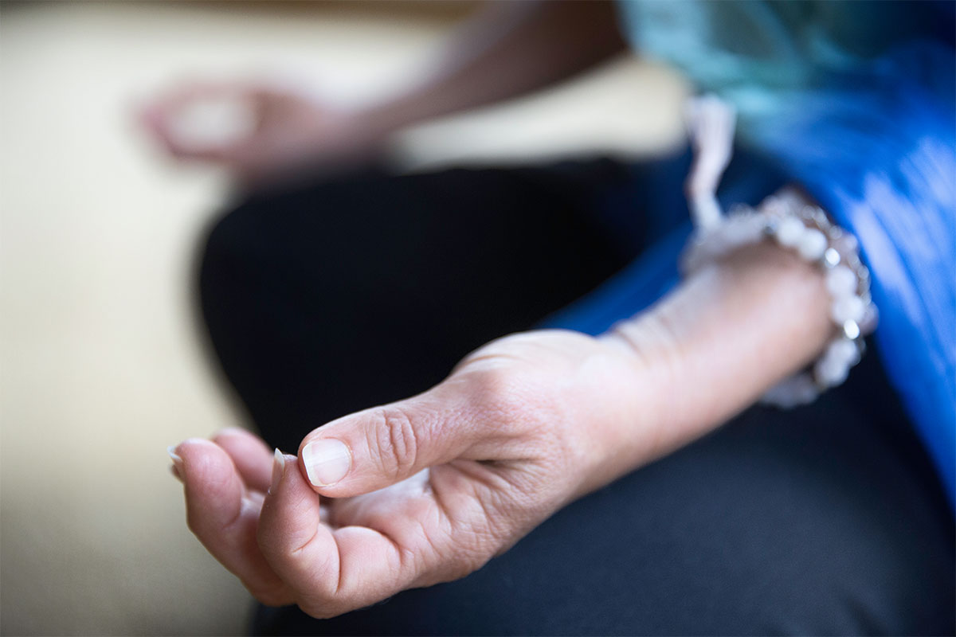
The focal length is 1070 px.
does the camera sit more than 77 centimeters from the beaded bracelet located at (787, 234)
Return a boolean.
false
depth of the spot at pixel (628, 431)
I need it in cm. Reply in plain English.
From the viewpoint of this photo, the spot at pixel (628, 431) is 29.5 centimeters away.
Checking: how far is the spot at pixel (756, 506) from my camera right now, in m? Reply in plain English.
The camera sees the spot at pixel (756, 506) at a depth of 0.305 meters.
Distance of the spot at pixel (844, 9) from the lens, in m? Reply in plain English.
From the viewpoint of this photo, the spot at pixel (844, 9) is 0.346 meters away.
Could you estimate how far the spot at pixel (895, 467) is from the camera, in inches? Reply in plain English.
The estimated depth of the spot at pixel (895, 467) from the camera is 12.6 inches.
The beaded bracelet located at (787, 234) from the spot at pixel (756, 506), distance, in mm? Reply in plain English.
From the beaded bracelet located at (787, 234) to the spot at pixel (756, 506) it is 80 millimeters.
